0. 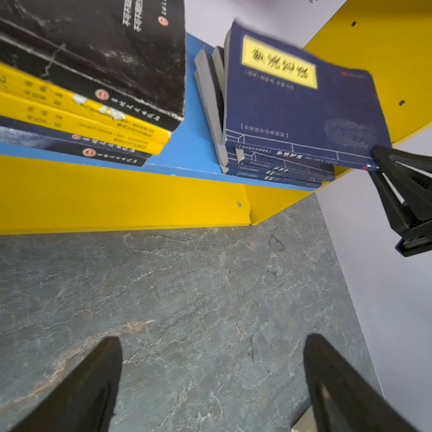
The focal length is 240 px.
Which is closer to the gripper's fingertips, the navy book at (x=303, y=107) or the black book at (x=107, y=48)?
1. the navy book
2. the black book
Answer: 2. the black book
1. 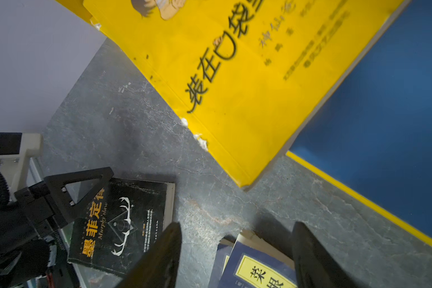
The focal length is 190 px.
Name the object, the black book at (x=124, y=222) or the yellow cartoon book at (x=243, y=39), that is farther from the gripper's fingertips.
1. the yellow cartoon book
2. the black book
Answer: 2. the black book
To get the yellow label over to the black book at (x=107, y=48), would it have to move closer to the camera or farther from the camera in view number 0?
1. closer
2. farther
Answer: 1. closer
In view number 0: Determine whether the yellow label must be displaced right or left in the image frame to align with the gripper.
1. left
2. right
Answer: 1. left
